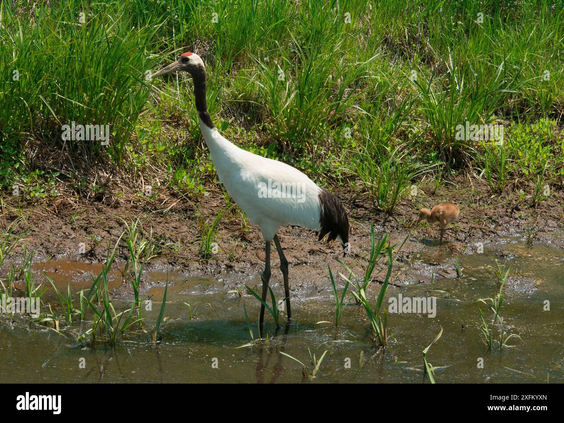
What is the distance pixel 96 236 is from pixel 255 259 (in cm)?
138

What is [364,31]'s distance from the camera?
8289 mm

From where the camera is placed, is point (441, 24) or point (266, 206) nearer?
point (266, 206)

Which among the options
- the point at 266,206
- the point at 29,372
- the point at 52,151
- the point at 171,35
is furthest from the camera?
the point at 171,35

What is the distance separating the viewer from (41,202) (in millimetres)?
5960

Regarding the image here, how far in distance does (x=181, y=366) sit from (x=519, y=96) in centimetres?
560

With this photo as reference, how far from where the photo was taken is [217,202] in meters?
6.36

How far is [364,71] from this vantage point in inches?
294

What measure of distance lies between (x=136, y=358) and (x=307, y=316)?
1.37m

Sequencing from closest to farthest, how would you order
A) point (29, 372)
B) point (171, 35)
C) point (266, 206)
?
point (29, 372) < point (266, 206) < point (171, 35)

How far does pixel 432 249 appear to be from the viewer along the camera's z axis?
6055mm

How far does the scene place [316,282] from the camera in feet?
17.9

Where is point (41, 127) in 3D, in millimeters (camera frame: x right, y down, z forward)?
(-2270, -791, 6280)

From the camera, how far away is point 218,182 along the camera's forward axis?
6.40 metres

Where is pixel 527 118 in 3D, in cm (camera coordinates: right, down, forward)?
(281, -106, 763)

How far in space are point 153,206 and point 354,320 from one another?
2294 mm

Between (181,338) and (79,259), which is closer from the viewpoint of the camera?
(181,338)

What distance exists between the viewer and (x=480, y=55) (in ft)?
25.6

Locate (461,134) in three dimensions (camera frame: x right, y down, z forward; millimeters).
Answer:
(1876, -802, 6954)

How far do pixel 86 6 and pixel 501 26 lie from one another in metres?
4.98

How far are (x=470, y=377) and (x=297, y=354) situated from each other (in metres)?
1.11

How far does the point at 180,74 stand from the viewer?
7.62 metres

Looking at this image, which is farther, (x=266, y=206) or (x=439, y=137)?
(x=439, y=137)
